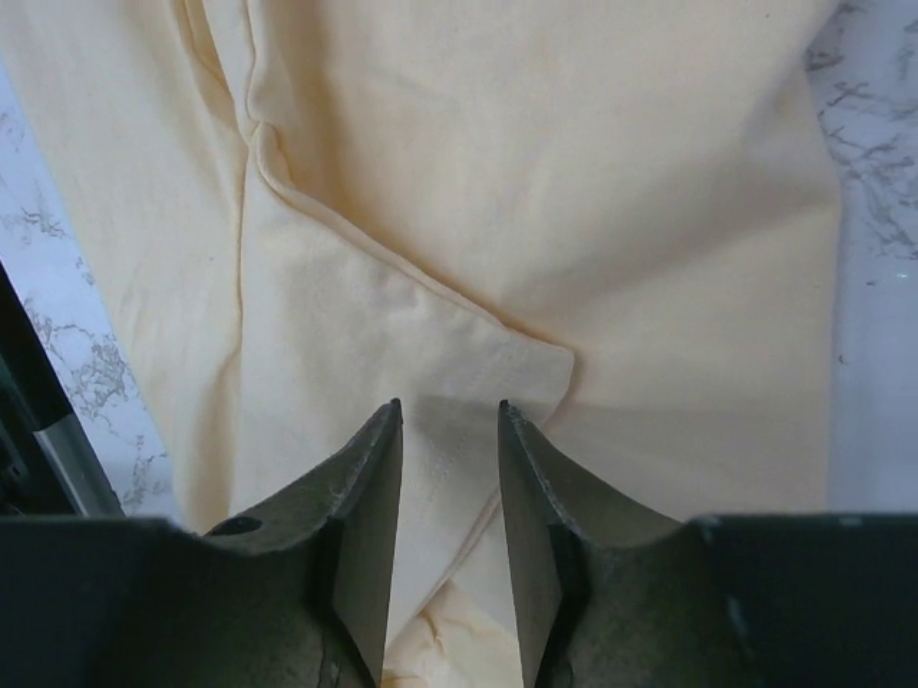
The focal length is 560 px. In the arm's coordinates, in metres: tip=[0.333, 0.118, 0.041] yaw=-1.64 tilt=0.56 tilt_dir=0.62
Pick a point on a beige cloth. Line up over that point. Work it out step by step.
Beige cloth: pixel (342, 207)
Spot straight below the gripper: (468, 397)
Error right in the picture ≈ -0.041 m
Error up in the picture ≈ 0.049 m
Picture right, in the arm's axes = (cos(yaw), sin(yaw)) = (cos(-1.64), sin(-1.64)) = (-0.069, -0.998)
Picture up, in the arm's axes = (-sin(yaw), cos(yaw)) = (0.998, -0.069)
Move = error right · picture right + error up · picture up = -0.041 · (-0.069, -0.998) + 0.049 · (0.998, -0.069) = (0.052, 0.038) m
New position = tip + move = (0.333, 0.118) + (0.052, 0.038) = (0.385, 0.156) m
Distance to move = √(0.052² + 0.038²) = 0.064 m
Lined up to begin with (within 0.02 m)? 0.064 ≥ 0.02, so no
